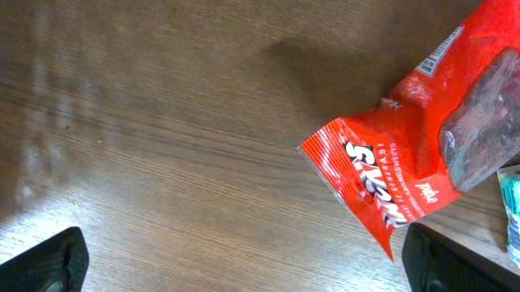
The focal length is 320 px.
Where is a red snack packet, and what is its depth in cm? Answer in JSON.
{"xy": [398, 157], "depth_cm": 18.1}
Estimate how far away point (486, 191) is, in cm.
23.5
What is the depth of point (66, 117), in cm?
26.0
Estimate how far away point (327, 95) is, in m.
0.232
